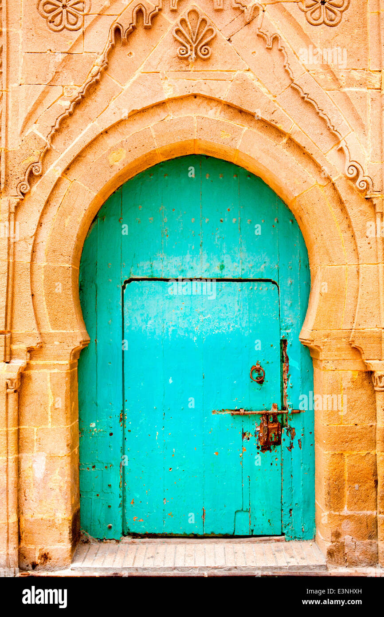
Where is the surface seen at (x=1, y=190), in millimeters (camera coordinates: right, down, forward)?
(-1403, -873, 3061)

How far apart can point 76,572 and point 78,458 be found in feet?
2.61

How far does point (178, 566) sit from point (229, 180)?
3.04 metres

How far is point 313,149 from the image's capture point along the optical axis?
3.10 m

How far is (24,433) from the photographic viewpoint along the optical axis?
309cm

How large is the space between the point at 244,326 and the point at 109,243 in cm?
131

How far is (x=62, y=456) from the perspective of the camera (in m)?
3.10

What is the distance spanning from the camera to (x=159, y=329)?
3.42 metres

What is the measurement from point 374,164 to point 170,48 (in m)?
1.75

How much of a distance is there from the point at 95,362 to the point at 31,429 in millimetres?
689

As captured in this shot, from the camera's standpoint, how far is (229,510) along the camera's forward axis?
11.1ft

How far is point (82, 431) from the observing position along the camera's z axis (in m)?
3.40

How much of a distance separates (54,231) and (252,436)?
2.26 meters

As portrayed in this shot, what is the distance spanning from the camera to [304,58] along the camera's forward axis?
3074 mm

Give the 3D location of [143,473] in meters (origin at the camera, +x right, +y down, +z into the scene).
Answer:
(-0.40, 1.35, 3.39)

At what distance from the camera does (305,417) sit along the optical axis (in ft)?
11.2

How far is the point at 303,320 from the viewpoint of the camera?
3424 millimetres

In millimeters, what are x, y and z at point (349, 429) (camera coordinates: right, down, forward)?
(1188, 911, 3123)
